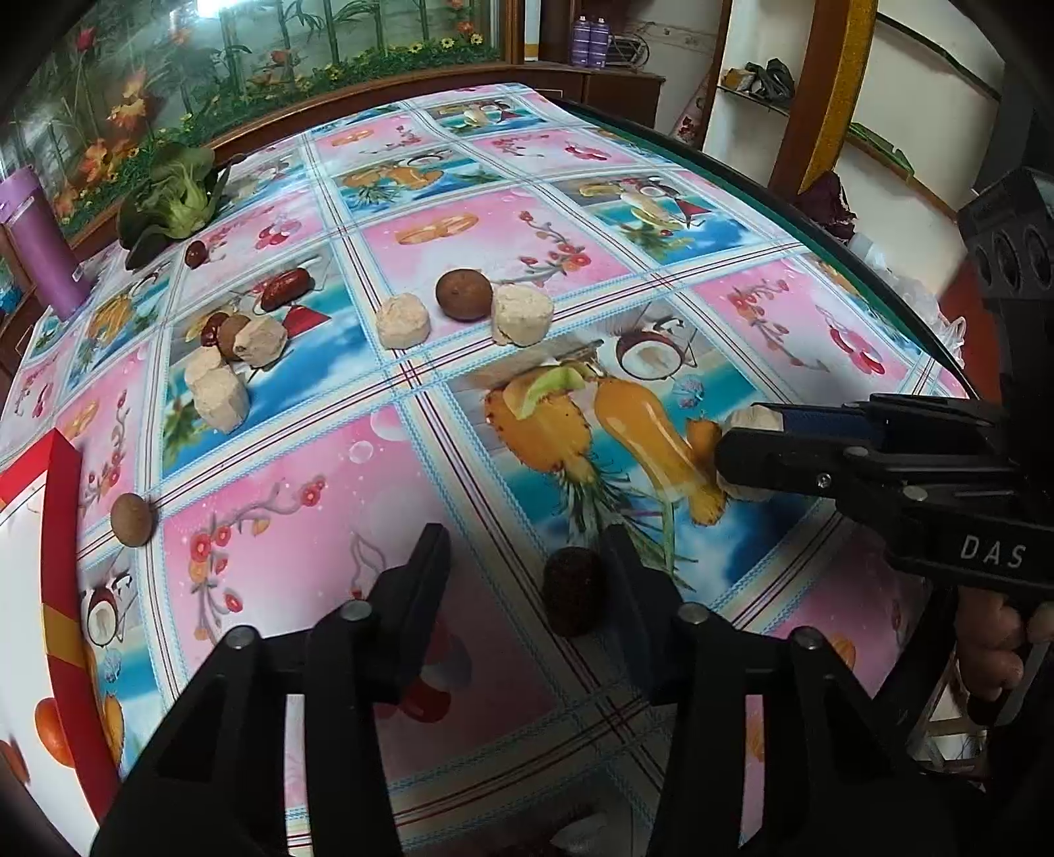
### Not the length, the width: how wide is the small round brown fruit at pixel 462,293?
2.5 cm

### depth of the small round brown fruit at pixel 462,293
16.7 cm

